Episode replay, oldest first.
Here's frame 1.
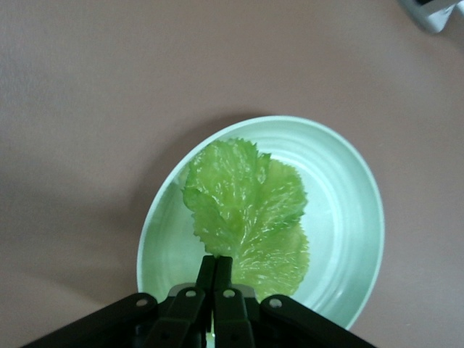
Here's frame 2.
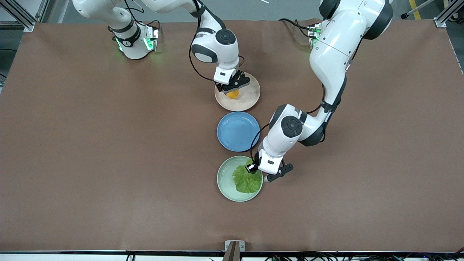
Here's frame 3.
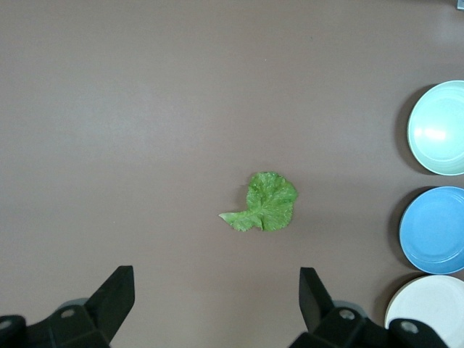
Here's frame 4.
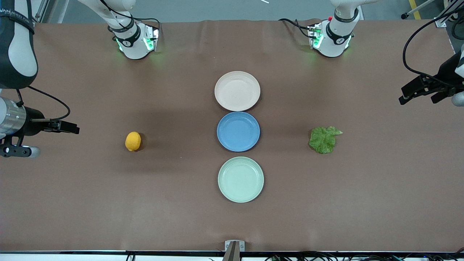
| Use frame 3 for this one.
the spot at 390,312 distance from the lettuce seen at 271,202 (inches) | 14.7 |
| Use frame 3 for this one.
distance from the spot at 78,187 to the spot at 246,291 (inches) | 17.1 |
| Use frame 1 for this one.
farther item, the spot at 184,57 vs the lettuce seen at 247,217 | spot at 184,57 |
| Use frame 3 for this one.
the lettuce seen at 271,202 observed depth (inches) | 23.8 |
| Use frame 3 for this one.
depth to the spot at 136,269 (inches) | 24.4 |
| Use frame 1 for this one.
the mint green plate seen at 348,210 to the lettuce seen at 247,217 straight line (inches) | 4.7 |
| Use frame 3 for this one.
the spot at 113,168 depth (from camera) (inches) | 23.5 |
